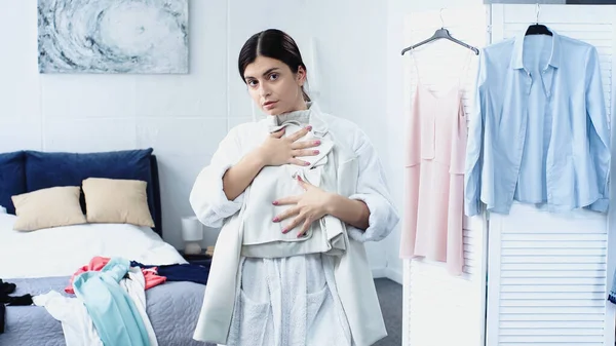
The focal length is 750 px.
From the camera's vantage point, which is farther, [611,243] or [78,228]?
[78,228]

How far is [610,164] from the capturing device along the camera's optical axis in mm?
3324

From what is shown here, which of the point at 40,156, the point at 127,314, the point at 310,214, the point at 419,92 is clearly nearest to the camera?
the point at 310,214

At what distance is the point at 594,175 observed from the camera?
3.27 m

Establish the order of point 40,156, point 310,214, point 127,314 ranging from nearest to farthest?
point 310,214, point 127,314, point 40,156

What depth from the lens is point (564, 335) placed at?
3.39 meters

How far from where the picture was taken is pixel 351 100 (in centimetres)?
539

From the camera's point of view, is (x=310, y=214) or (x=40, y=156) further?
(x=40, y=156)

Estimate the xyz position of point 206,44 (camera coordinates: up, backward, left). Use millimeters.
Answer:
(851, -4984, 670)

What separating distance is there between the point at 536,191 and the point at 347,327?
6.49 ft

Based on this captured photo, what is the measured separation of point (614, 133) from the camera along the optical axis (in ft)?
10.9

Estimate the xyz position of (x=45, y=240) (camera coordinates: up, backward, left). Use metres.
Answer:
(-0.35, -3.93, 1.37)

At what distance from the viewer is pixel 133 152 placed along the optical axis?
4730 millimetres

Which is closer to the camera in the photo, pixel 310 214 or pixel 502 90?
pixel 310 214

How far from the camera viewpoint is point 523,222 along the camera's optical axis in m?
3.33

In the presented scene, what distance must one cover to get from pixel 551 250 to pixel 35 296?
2230 mm

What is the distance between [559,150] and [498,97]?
35 centimetres

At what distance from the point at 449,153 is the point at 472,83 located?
0.34 meters

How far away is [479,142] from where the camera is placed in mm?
3305

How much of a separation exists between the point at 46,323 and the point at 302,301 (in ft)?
5.72

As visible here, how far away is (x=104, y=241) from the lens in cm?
396

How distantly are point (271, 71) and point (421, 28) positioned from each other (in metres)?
2.23

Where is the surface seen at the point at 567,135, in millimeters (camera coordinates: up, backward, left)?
(165, -3258, -1123)
